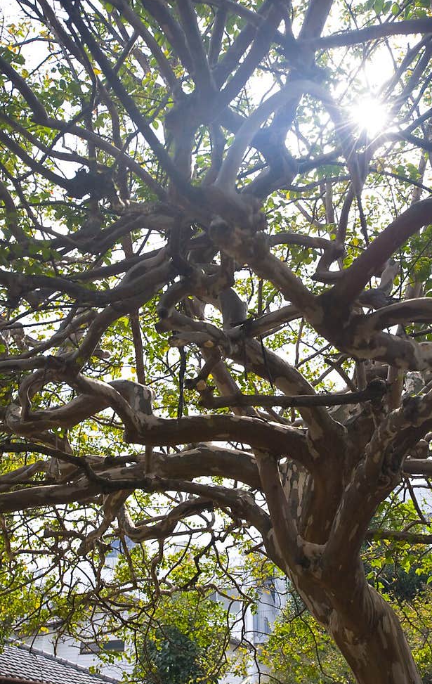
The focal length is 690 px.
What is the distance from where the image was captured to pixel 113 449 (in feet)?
30.4

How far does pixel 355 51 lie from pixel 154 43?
9.02ft

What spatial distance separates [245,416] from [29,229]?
80.3 inches

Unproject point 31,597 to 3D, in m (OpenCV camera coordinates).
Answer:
(-2.61, 3.63, 9.75)

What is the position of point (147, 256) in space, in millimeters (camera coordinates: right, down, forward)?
(-485, -605, 4923)

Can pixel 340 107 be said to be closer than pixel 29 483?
Yes

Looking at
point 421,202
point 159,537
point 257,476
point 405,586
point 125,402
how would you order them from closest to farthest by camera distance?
point 421,202, point 125,402, point 257,476, point 159,537, point 405,586

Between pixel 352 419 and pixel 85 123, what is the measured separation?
3139 millimetres

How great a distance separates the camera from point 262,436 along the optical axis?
4997mm

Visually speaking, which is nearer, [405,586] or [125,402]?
[125,402]

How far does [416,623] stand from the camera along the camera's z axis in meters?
12.9

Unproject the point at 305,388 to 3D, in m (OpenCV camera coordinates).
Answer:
(0.69, 0.36, 5.23)

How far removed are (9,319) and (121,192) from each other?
71.1 inches

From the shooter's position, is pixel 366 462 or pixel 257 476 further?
pixel 257 476

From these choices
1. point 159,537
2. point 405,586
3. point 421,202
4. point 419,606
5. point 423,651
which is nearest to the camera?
point 421,202

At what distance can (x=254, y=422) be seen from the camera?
493cm

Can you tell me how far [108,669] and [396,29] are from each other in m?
21.5

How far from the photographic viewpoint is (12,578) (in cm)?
840

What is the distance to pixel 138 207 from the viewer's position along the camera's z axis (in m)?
4.63

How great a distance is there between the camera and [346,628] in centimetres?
498

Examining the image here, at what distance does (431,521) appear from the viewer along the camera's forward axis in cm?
863

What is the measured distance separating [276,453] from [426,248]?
1860 mm

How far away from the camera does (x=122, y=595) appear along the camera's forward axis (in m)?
10.2
